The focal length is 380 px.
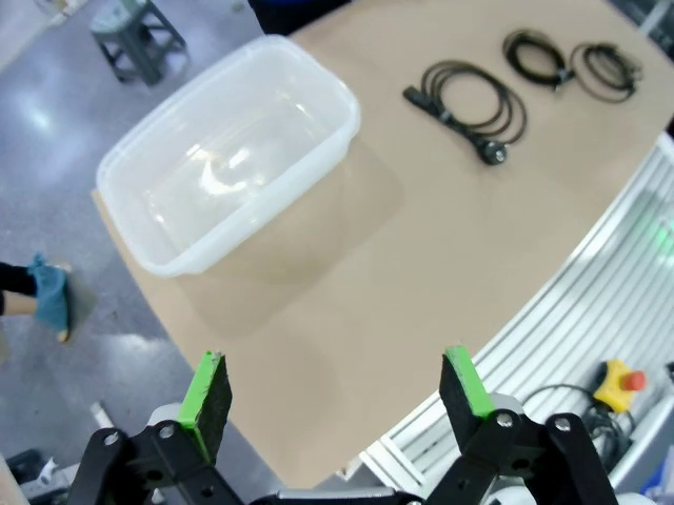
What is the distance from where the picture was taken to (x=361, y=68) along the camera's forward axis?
0.59 m

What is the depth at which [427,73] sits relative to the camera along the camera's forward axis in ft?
1.89

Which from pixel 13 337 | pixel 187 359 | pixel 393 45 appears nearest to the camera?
pixel 187 359

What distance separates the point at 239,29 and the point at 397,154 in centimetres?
170.1

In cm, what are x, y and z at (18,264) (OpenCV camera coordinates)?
(-169.5, 2.4, 153.8)

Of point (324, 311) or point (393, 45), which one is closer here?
point (324, 311)

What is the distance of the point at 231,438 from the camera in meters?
1.33

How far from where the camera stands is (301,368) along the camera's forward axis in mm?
492

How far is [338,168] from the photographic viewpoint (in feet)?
1.80

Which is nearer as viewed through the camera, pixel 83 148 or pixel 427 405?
pixel 427 405

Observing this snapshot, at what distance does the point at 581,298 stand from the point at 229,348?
633 millimetres

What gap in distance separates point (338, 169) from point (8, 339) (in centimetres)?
202.7

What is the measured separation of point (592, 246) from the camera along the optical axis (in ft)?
2.11

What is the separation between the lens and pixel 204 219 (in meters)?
0.54

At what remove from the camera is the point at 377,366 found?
487mm

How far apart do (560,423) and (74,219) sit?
2.01m

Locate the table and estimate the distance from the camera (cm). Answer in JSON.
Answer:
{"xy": [317, 285], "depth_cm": 51.5}

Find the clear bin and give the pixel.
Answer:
(159,254)

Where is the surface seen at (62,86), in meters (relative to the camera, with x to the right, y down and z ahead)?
(-1.722, -1.094, 1.789)
